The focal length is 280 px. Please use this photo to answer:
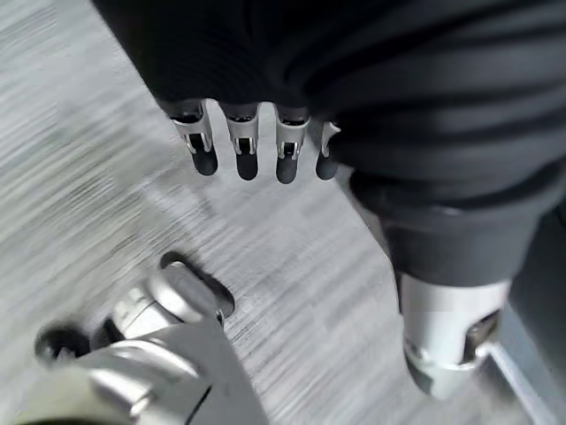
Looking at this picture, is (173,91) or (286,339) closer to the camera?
(173,91)

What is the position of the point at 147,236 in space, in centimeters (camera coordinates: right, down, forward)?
(-31.3, 1.9, 61.1)

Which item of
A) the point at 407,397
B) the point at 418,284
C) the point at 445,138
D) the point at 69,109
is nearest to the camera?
the point at 445,138

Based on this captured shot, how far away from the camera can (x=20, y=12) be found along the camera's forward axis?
1.841 feet

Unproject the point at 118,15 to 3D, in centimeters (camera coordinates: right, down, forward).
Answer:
(-4.4, -5.5, 7.1)

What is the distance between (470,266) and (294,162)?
0.151 m

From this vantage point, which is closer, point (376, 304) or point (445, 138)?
point (445, 138)

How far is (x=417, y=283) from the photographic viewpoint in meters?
0.074

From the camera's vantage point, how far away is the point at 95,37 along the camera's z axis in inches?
23.17

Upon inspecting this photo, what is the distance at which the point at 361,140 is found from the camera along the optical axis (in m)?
0.063

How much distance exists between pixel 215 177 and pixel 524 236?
58.3 centimetres

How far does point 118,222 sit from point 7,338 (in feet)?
1.010

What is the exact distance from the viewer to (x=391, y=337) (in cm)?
70.4

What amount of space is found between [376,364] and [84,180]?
2.600ft

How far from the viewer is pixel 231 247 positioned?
605 millimetres

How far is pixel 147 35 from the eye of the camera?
7.3cm

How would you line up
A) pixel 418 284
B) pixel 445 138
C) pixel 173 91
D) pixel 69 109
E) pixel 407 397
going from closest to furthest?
pixel 445 138
pixel 418 284
pixel 173 91
pixel 69 109
pixel 407 397

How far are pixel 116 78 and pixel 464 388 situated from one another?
1.157 meters

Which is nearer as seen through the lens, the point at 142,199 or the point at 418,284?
the point at 418,284

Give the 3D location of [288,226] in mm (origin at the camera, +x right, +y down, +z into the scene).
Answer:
(-1, -5, 632)

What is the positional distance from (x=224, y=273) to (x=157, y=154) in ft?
0.988

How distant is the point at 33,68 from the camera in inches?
22.34

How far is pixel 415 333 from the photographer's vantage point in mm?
86
